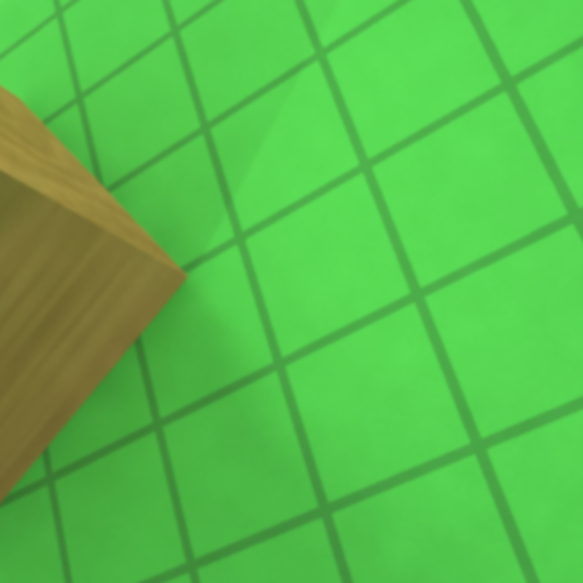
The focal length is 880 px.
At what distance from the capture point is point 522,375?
4.02 inches

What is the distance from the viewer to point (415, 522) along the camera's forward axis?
10.3 cm

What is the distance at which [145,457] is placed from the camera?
123 mm

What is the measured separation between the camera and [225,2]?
143 mm

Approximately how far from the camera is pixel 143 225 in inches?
5.39
